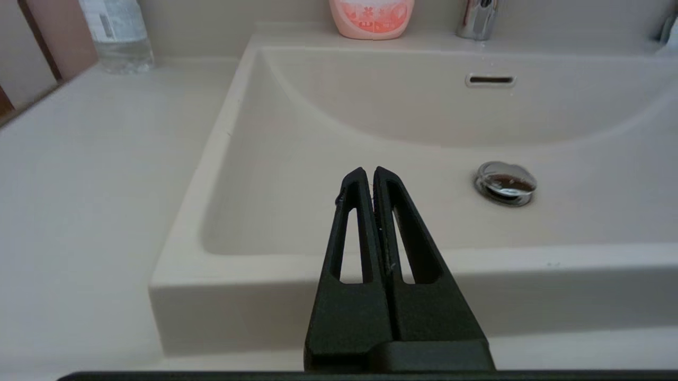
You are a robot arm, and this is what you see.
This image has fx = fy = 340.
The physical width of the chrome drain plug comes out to 6.6 cm.
